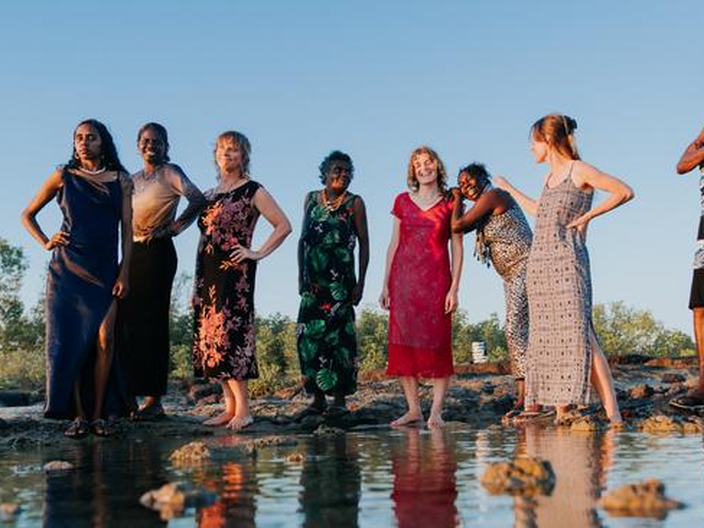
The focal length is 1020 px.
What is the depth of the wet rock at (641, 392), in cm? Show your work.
Opposite edges: (628, 394), (655, 390)
Actual size: about 24.0 cm
Apparent size = sqrt((655 - 628)^2 + (394 - 390)^2) = 27 px
Depth = focal length * actual size / apparent size = 1020 * 24.0 / 27 = 906.7 cm
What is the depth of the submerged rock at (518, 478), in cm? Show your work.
Opposite edges: (480, 476), (555, 476)
Actual size: about 24.8 cm
Apparent size = 555 - 480 = 75 px
Depth = focal length * actual size / apparent size = 1020 * 24.8 / 75 = 337.3 cm
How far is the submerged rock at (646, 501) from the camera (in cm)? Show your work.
Opposite edges: (598, 504), (684, 504)
Actual size: about 23.6 cm
Apparent size = 684 - 598 = 86 px
Depth = focal length * actual size / apparent size = 1020 * 23.6 / 86 = 279.9 cm
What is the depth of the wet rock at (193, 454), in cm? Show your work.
Opposite edges: (169, 458), (211, 450)
Actual size: about 20.4 cm
Apparent size = sqrt((211 - 169)^2 + (458 - 450)^2) = 43 px
Depth = focal length * actual size / apparent size = 1020 * 20.4 / 43 = 483.9 cm
